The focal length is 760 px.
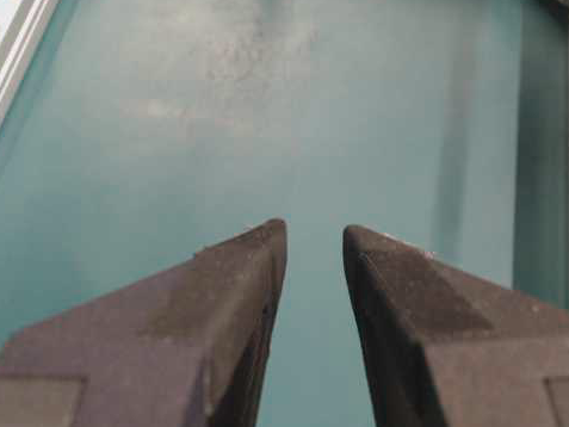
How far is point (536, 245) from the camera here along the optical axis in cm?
31.1

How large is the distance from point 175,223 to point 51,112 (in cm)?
7.8

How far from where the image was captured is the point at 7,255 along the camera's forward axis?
29.8 cm

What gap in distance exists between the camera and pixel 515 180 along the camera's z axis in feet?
1.07

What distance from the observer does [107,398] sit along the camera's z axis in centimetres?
7.0

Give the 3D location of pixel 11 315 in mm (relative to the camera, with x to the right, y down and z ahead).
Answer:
(-102, 38, 286)

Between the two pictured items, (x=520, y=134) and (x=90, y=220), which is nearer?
(x=90, y=220)

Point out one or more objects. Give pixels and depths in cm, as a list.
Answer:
- teal desk [286, 107]: 34.0 cm

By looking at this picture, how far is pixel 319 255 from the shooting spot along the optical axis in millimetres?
304

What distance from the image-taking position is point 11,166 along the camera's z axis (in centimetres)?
31.7

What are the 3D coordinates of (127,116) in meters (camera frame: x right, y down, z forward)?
(-0.069, -0.043, 0.333)

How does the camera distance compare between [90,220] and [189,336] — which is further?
[90,220]

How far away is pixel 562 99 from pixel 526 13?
0.05 meters

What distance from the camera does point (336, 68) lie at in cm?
35.2

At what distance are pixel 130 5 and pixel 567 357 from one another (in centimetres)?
32.7

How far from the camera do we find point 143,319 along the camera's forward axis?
0.284 ft

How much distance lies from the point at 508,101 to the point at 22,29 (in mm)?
220
